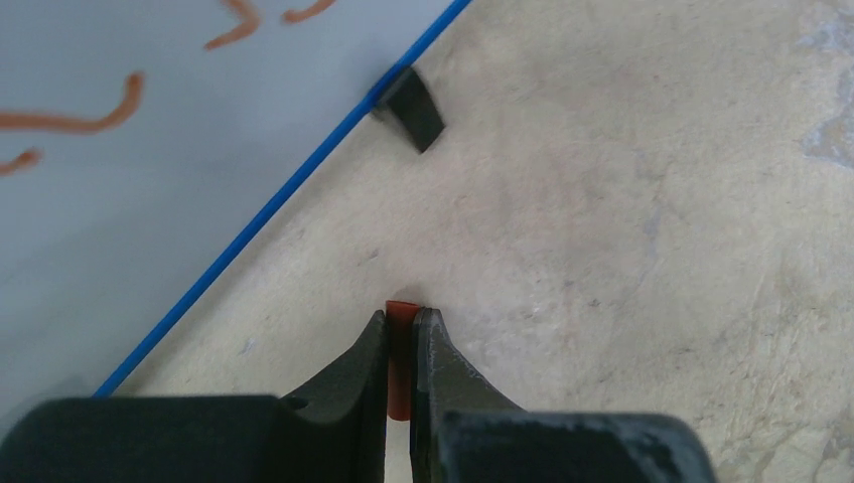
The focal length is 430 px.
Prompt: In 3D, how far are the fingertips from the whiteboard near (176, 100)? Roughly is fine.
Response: about 10 cm

